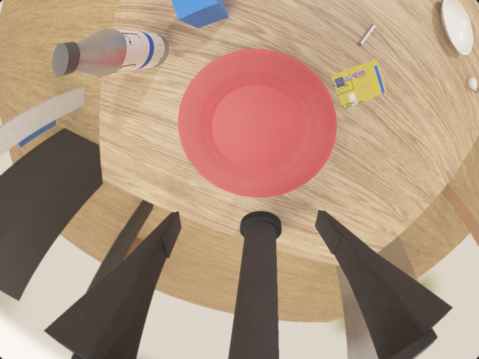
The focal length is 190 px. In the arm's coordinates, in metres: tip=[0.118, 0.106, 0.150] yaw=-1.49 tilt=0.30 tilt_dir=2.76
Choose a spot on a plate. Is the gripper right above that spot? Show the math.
Plate: pixel (257, 123)
Spot straight below the gripper: (258, 131)
Error right in the picture: about -0.003 m
Error up in the picture: about 0.012 m
Picture right, in the arm's axes = (cos(yaw), sin(yaw)) = (cos(-1.49), sin(-1.49)) = (0.081, -0.997)
Picture up, in the arm's axes = (-sin(yaw), cos(yaw)) = (0.997, 0.081)
Move = error right * picture right + error up * picture up = -0.003 * (0.081, -0.997) + 0.012 * (0.997, 0.081) = (0.012, 0.004) m
Goal = tip + move = (0.118, 0.106) + (0.012, 0.004) = (0.130, 0.110) m
Length of the move = sqrt(0.012^2 + 0.004^2) = 0.013 m
Lined up (within 0.02 m)? 0.013 < 0.02, so yes
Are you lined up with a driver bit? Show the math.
Driver bit: pixel (367, 34)
Spot straight below the gripper: (258, 131)
Error right in the picture: about 0.146 m
Error up in the picture: about 0.171 m
Picture right, in the arm's axes = (cos(yaw), sin(yaw)) = (cos(-1.49), sin(-1.49)) = (0.081, -0.997)
Picture up, in the arm's axes = (-sin(yaw), cos(yaw)) = (0.997, 0.081)
Move = error right * picture right + error up * picture up = 0.146 * (0.081, -0.997) + 0.171 * (0.997, 0.081) = (0.182, -0.132) m
Goal = tip + move = (0.118, 0.106) + (0.182, -0.132) = (0.300, -0.026) m
Length of the move = sqrt(0.182^2 + (-0.132)^2) = 0.225 m
Lined up (within 0.02 m)? 0.225 >= 0.02, so no
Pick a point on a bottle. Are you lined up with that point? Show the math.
Bottle: pixel (110, 53)
Spot straight below the gripper: (258, 131)
Error right in the picture: about -0.137 m
Error up in the picture: about 0.125 m
Picture right, in the arm's axes = (cos(yaw), sin(yaw)) = (cos(-1.49), sin(-1.49)) = (0.081, -0.997)
Picture up, in the arm's axes = (-sin(yaw), cos(yaw)) = (0.997, 0.081)
Move = error right * picture right + error up * picture up = -0.137 * (0.081, -0.997) + 0.125 * (0.997, 0.081) = (0.114, 0.147) m
Goal = tip + move = (0.118, 0.106) + (0.114, 0.147) = (0.232, 0.253) m
Length of the move = sqrt(0.114^2 + 0.147^2) = 0.186 m
Lined up (within 0.02 m)? 0.186 >= 0.02, so no
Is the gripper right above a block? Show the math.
Block: pixel (200, 11)
Spot straight below the gripper: (258, 131)
Error right in the picture: about -0.065 m
Error up in the picture: about 0.162 m
Picture right, in the arm's axes = (cos(yaw), sin(yaw)) = (cos(-1.49), sin(-1.49)) = (0.081, -0.997)
Picture up, in the arm's axes = (-sin(yaw), cos(yaw)) = (0.997, 0.081)
Move = error right * picture right + error up * picture up = -0.065 * (0.081, -0.997) + 0.162 * (0.997, 0.081) = (0.156, 0.078) m
Goal = tip + move = (0.118, 0.106) + (0.156, 0.078) = (0.274, 0.184) m
Length of the move = sqrt(0.156^2 + 0.078^2) = 0.174 m
Lined up (within 0.02 m)? 0.174 >= 0.02, so no
